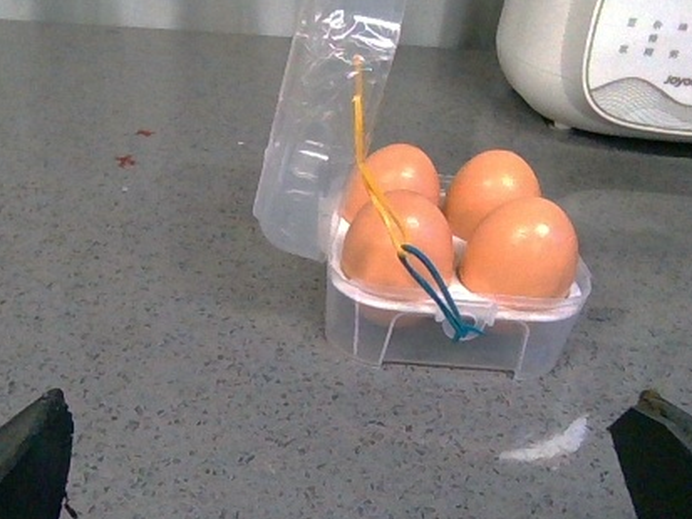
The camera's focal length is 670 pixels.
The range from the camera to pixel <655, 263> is 35.0 cm.
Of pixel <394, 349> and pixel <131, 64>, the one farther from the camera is pixel <131, 64>.
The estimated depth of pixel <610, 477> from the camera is 22.2 cm.
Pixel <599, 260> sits 34.8 cm from the camera.
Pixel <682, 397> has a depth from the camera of 26.0 cm.
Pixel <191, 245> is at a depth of 31.8 cm.
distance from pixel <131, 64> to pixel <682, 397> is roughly 49.9 cm
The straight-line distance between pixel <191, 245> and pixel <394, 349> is 12.0 cm.
